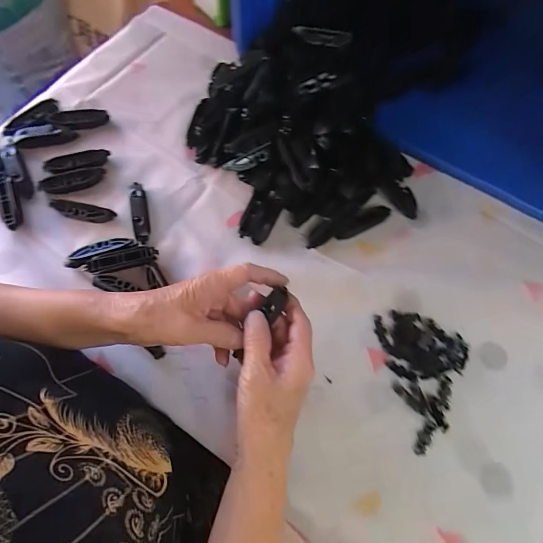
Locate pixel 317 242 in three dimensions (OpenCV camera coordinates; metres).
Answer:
(0.055, -0.035, 0.424)

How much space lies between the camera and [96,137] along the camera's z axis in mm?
471

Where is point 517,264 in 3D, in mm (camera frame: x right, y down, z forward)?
(291, -8, 417)

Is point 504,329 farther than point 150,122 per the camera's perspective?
No

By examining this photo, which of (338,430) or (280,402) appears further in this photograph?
(338,430)

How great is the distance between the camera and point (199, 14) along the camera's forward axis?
57.2 cm

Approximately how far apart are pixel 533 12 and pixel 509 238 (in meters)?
0.37

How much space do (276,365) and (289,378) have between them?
0.02 meters

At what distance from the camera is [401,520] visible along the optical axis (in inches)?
13.09

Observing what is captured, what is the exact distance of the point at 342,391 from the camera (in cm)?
37.4

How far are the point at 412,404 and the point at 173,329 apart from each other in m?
0.26

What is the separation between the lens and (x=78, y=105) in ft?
1.61

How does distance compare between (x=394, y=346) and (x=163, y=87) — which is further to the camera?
(x=163, y=87)

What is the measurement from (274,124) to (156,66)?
0.789ft

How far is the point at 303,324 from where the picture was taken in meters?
0.32

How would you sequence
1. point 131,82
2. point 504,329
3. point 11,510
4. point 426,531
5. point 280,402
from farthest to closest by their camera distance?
point 131,82
point 504,329
point 426,531
point 280,402
point 11,510

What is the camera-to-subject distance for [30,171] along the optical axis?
17.61 inches

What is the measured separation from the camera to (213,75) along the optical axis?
50.2 cm

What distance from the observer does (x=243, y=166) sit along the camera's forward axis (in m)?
0.44

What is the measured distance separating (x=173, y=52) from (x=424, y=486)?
0.65 m

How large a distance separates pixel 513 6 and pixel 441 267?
15.84 inches

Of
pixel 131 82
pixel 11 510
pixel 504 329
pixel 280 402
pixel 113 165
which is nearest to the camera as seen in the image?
pixel 11 510

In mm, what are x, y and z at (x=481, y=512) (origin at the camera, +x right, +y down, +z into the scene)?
(200, 229, 334)
